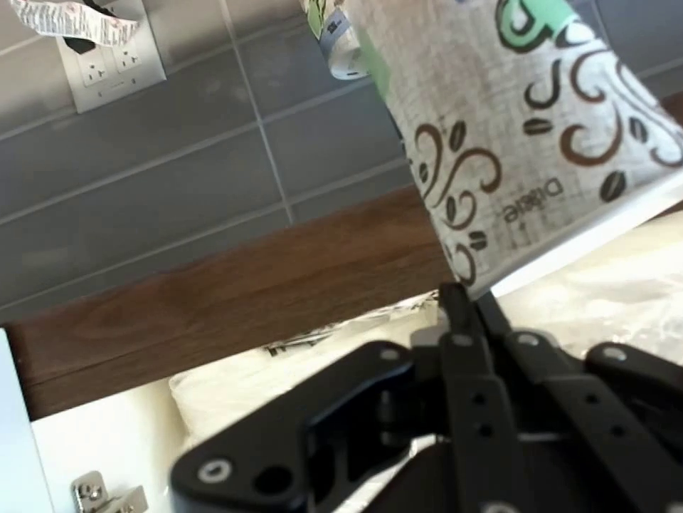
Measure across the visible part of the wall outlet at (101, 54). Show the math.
Physical span ≈ 12.2 cm
Opposite edges: (64, 67), (154, 38)
Span in pixels = √((154 - 64)² + (67 - 38)²) = 95 px
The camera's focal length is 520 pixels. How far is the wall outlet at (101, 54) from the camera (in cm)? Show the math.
Depth = focal length · physical span / span in pixels = 520 · 12.2 / 95 = 66.8 cm
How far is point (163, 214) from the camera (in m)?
0.619
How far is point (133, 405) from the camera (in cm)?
38.5
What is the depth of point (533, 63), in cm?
12.8
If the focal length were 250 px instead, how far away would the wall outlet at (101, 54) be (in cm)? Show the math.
Depth = focal length · physical span / span in pixels = 250 · 12.2 / 95 = 32.1 cm
